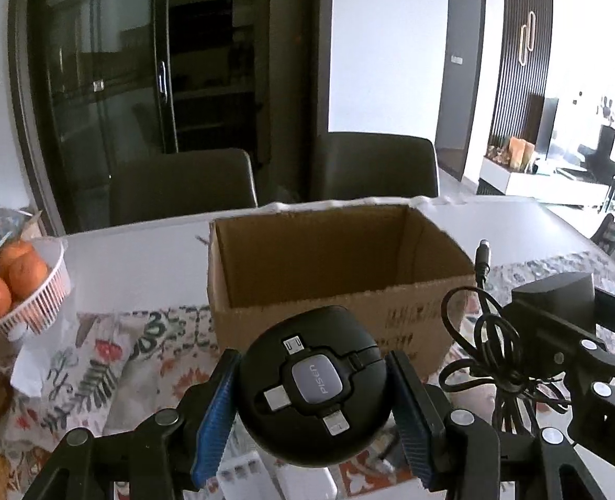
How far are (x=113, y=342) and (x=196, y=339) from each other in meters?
0.11

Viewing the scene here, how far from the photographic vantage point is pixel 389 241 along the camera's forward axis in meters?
0.39

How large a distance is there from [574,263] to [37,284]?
40.06 inches

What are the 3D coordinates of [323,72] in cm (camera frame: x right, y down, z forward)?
(6.9, -80.0, 129.0)

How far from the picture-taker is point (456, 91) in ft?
9.69

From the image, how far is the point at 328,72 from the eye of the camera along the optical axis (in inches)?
50.91

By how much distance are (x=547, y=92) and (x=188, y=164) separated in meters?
3.29

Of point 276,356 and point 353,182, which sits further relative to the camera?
point 353,182

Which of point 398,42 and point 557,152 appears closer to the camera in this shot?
point 398,42

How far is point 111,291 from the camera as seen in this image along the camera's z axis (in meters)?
0.46

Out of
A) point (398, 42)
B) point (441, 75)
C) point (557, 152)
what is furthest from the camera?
point (557, 152)

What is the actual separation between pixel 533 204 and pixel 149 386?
1.04 meters

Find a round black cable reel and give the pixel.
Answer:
(317,390)

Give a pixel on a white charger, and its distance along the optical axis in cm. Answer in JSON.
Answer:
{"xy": [254, 495], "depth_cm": 22.2}

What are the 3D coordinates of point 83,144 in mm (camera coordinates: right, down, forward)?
(-1147, -567, 1299)

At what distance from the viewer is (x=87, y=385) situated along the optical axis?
0.851 feet

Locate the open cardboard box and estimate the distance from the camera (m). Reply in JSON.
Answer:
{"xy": [338, 279], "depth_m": 0.406}

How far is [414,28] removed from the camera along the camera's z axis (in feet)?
4.00

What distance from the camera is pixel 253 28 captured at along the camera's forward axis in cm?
135.5

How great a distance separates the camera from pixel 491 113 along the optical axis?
92.53 inches
